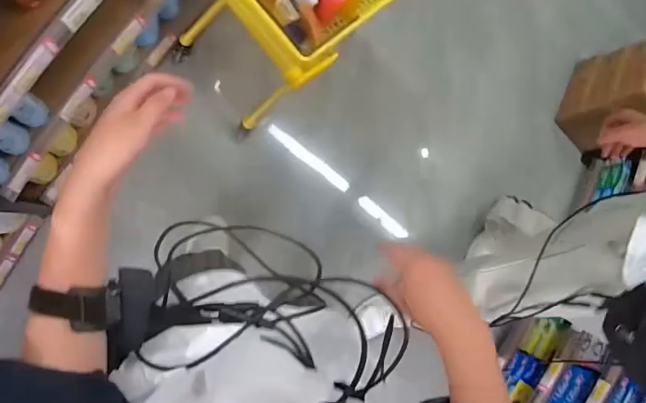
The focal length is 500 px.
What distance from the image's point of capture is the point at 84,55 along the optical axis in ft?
2.873

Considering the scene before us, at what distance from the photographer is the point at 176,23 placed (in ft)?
4.075

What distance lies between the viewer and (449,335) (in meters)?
0.443

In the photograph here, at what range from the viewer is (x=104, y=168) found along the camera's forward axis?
358 millimetres

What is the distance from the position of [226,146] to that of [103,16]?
55.1 centimetres

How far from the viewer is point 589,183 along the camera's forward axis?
5.576ft

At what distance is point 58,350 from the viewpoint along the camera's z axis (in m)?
0.327

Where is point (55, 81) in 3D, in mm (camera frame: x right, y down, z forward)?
(-517, -231, 858)

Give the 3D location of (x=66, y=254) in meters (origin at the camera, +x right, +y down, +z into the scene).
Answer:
(-0.192, 0.043, 0.343)

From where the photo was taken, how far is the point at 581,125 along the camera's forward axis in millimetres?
1502

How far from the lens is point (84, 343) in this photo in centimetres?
34.4

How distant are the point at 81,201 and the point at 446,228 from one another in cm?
137.4

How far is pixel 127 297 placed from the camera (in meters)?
0.413

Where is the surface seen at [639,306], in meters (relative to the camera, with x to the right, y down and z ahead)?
(0.465, 0.160, 0.618)

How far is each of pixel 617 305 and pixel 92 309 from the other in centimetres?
70.3
